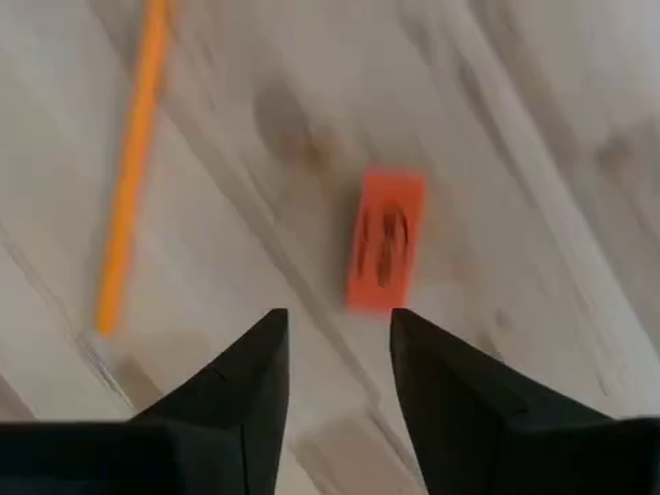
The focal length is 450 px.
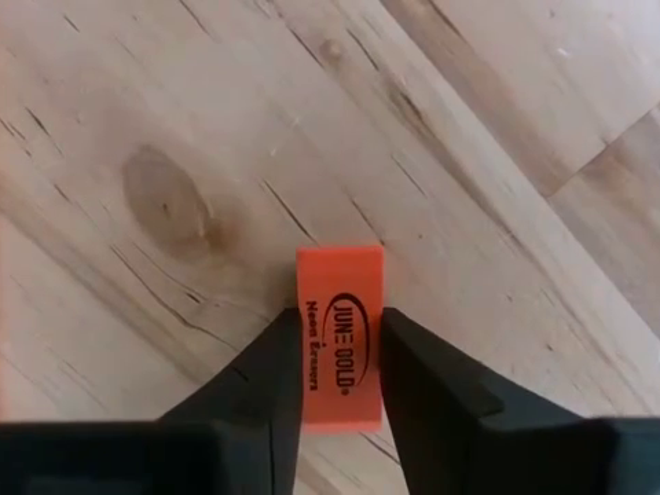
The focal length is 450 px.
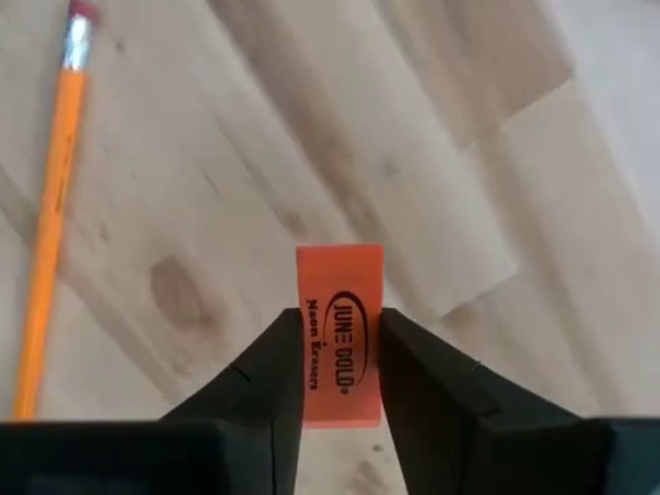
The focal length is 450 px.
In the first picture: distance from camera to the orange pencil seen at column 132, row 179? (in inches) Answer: around 5.8 in
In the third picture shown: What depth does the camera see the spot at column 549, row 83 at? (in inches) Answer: around 5.7 in
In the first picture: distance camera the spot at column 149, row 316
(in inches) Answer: around 6.4 in
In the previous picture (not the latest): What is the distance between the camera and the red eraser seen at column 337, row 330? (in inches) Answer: around 3.8 in
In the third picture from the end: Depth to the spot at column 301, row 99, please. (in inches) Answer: around 5.5 in
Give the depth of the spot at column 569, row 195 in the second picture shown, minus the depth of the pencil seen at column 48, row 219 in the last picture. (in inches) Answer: -1.4 in
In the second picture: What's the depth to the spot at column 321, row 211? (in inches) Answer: around 4.0 in
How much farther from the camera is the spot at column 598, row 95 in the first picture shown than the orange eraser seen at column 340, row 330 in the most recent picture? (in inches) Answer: 1.5 in
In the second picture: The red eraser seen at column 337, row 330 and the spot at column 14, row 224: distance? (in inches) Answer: around 3.1 in
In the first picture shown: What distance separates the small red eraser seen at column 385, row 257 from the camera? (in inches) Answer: around 5.6 in
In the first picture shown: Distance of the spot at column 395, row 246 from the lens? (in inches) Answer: around 5.6 in
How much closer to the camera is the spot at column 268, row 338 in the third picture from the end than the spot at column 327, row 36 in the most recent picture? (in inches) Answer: 2.1 in
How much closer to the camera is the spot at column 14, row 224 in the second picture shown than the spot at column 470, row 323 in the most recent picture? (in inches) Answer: 2.6 in
